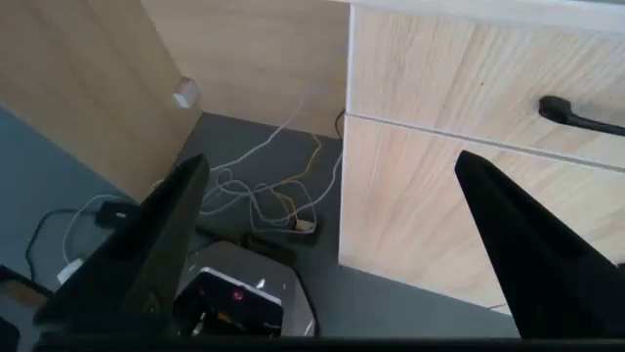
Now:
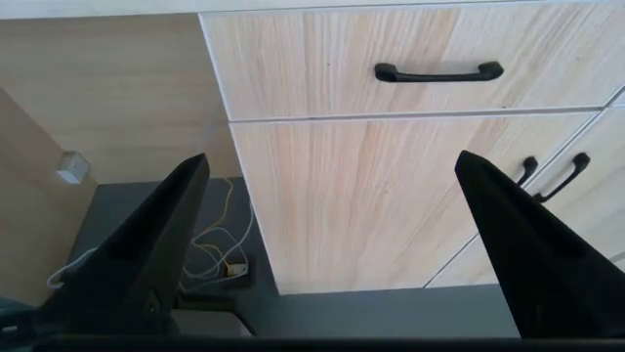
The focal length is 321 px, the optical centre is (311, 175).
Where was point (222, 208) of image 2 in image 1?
[305, 164]
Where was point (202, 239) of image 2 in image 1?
[279, 188]
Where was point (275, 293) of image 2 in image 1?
[335, 261]
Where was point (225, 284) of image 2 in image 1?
[291, 236]
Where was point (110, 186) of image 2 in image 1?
[213, 116]
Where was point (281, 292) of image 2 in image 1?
[341, 262]
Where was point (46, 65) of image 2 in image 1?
out of view
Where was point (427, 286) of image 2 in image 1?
[492, 308]
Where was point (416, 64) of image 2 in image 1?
[602, 107]
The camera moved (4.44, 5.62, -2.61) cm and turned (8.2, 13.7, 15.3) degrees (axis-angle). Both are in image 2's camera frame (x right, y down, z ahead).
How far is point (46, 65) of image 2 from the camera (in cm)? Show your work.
Same point in image 1: out of view, so can't triangulate
Depth by eye ≈ 91.1 cm
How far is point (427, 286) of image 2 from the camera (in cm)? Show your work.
Same point in image 1: (492, 308)
Lens distortion: small
Without the rotation = (492, 308) rotated by (-8.2, -13.7, -15.3) degrees = (441, 305)
Parallax in y = 305 - 286 = 19 px
Pixels from centre = 305 - 175 = 130 px
Depth = (focal length × move down - pixels from centre × move ahead) / parallax = (321 × 5.62 - 130 × (-2.61)) / 19 = (1804.02 - (-339.3)) / 19 = 2143.32 / 19 = 112.8 cm
